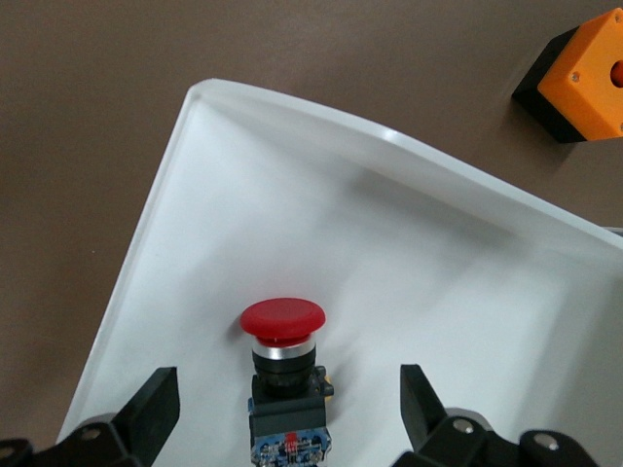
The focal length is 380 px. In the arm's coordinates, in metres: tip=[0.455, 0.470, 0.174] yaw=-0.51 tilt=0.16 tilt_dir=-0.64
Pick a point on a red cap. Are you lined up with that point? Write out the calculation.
Red cap: pixel (279, 321)
Going straight down, the gripper lands at: (287, 363)
Gap right in the image ≈ -0.003 m
Gap up in the image ≈ 0.019 m
Image right, in the arm's axes = (cos(yaw), sin(yaw)) = (cos(-0.51), sin(-0.51)) = (0.873, -0.488)
Image up, in the arm's axes = (-sin(yaw), cos(yaw)) = (0.488, 0.873)
Move = gap right × image right + gap up × image up = -0.003 × (0.873, -0.488) + 0.019 × (0.488, 0.873) = (0.007, 0.018) m
Goal = tip + move = (0.455, 0.470) + (0.007, 0.018) = (0.462, 0.488) m
Distance to move = √(0.007² + 0.018²) = 0.019 m
Lined up (within 0.02 m)? 0.019 < 0.02, so yes
